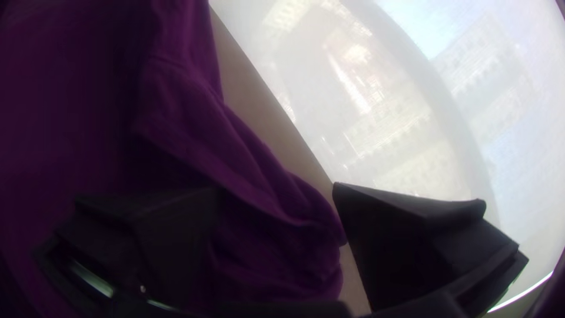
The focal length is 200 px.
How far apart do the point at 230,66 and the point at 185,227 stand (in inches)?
7.71

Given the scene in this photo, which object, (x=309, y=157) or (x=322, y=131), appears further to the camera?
(x=322, y=131)

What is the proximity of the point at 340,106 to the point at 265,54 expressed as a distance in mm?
257

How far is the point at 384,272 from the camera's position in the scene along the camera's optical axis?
0.062m

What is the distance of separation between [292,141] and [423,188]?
34.1 cm

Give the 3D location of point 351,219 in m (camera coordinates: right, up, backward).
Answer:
(0.035, -0.043, -0.093)

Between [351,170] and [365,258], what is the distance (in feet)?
1.294

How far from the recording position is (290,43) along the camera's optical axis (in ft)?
1.575

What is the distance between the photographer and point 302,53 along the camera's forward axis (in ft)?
1.536

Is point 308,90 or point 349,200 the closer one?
point 349,200

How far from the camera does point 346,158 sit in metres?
0.455

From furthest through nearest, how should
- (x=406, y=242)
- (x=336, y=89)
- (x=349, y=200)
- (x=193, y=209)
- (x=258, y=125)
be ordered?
1. (x=336, y=89)
2. (x=258, y=125)
3. (x=349, y=200)
4. (x=193, y=209)
5. (x=406, y=242)

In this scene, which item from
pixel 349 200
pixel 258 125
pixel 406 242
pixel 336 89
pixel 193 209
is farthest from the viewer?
pixel 336 89

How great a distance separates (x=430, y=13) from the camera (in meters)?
0.283

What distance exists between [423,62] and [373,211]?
0.394 metres

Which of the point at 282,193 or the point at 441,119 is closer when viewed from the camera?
the point at 282,193

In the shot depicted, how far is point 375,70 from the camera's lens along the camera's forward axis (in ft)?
1.232

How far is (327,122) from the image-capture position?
46.8 centimetres

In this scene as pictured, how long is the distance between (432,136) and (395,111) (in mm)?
99

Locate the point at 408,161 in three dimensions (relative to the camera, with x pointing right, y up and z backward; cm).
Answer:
(26.4, -5.6, -36.5)

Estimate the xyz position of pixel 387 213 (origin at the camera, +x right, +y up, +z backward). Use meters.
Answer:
(0.039, -0.029, -0.064)

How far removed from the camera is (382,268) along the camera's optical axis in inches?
2.50

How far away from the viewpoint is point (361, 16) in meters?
0.366
